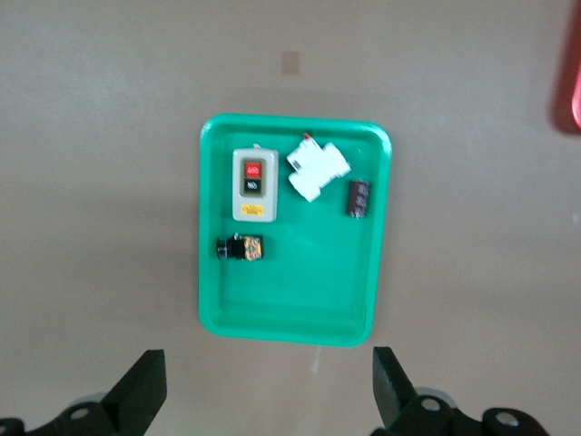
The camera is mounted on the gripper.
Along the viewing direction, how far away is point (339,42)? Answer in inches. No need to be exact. Estimated at 19 in.
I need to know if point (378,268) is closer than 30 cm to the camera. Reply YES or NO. NO
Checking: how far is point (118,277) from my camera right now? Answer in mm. That's 566 mm.
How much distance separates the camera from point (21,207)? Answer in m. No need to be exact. Somewhere near 0.55 m.
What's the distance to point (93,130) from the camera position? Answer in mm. It's about 521 mm away.
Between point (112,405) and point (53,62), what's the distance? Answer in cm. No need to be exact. Just about 57 cm.
